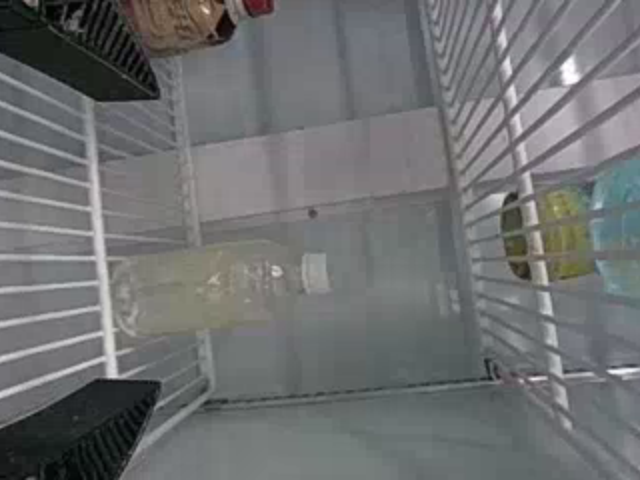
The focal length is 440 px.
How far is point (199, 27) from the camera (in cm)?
32.6
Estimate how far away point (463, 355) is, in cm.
44.5
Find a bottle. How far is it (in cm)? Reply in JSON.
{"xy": [219, 285], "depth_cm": 29.9}
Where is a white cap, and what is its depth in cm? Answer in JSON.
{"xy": [313, 265], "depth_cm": 30.2}
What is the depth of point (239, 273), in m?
0.300
